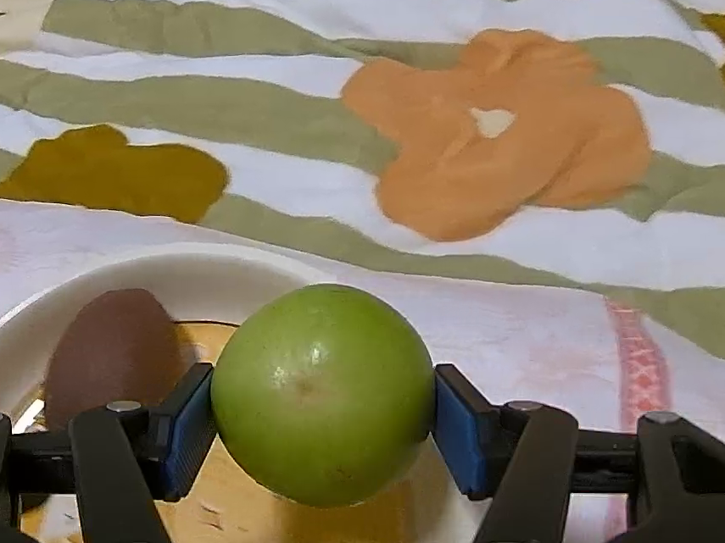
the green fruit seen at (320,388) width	4.4cm
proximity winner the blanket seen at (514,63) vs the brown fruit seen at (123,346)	the brown fruit
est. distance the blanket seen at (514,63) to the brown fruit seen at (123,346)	48.4cm
